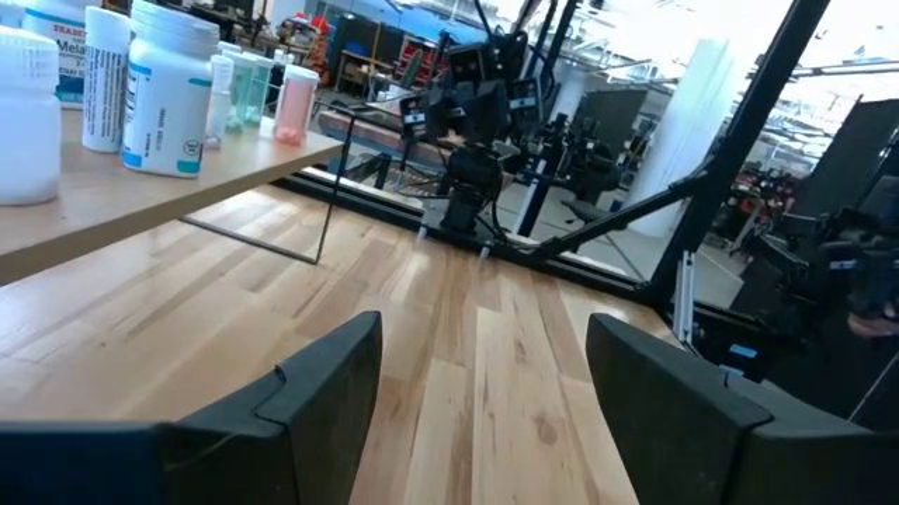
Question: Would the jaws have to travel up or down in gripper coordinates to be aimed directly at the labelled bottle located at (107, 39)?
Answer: Up

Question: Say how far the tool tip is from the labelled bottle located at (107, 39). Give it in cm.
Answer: 25.7 cm

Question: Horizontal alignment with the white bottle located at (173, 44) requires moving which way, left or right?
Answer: Left

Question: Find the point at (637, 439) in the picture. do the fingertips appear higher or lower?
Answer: Higher

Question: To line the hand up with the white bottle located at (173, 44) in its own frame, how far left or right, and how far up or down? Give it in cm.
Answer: 15.1 cm to the left; 7.9 cm up

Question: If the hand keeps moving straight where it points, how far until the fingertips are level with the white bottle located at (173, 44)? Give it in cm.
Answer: 15.2 cm

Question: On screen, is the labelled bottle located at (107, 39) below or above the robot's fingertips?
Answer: Above

